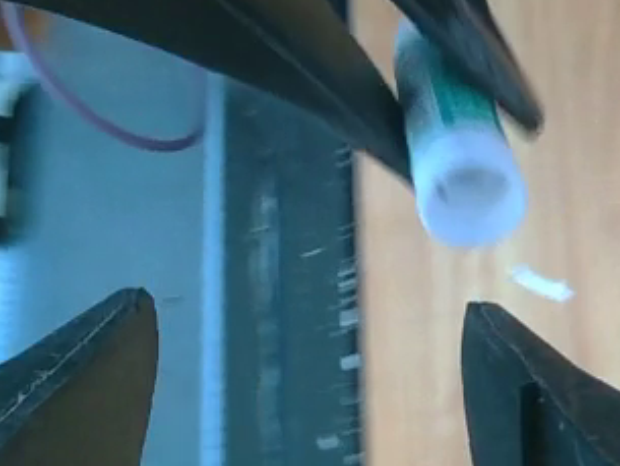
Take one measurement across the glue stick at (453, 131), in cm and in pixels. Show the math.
True span: about 1.7 cm
Edge pixels: (408, 139), (498, 124)
Span in pixels = sqrt((498 - 408)^2 + (139 - 124)^2) = 91 px
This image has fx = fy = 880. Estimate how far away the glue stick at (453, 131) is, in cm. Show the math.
Distance from the camera = focal length * true span / span in pixels = 880 * 1.7 / 91 = 16.4 cm
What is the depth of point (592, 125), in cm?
37.2
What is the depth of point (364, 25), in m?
0.503
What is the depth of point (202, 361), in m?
0.556
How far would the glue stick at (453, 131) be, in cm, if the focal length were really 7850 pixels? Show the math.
Distance from the camera = focal length * true span / span in pixels = 7850 * 1.7 / 91 = 146.6 cm
